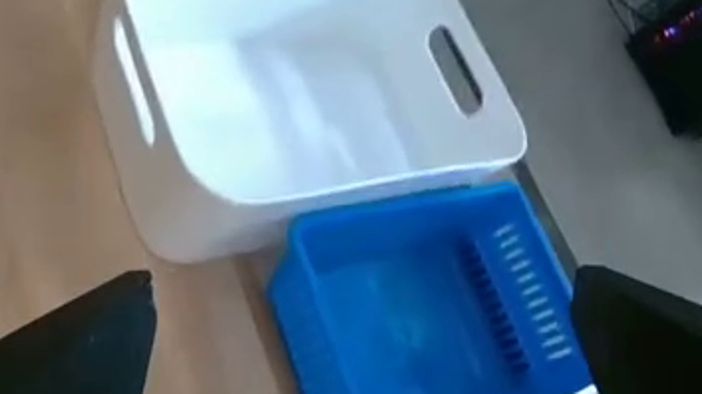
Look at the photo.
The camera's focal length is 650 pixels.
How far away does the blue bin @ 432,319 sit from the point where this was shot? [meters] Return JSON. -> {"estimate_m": 0.353}
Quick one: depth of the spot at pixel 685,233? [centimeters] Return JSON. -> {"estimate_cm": 230.4}
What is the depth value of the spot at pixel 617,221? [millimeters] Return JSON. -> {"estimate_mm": 2114}
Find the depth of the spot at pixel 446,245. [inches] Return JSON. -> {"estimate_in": 14.8}
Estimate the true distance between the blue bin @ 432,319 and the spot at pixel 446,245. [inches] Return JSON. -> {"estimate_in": 1.8}
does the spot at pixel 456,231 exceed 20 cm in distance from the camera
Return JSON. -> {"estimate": true}
